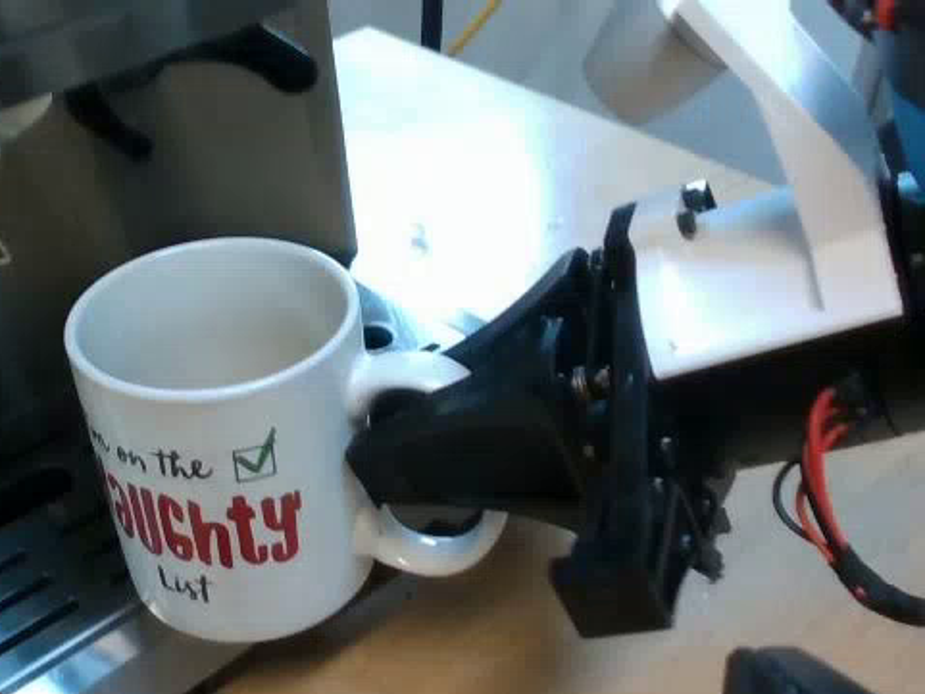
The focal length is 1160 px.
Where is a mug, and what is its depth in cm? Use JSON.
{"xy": [204, 443], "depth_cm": 29.6}
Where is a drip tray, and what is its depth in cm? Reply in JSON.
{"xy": [50, 666], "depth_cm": 36.1}
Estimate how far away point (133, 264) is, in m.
0.340
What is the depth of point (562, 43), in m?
1.493
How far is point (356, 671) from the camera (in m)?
0.427
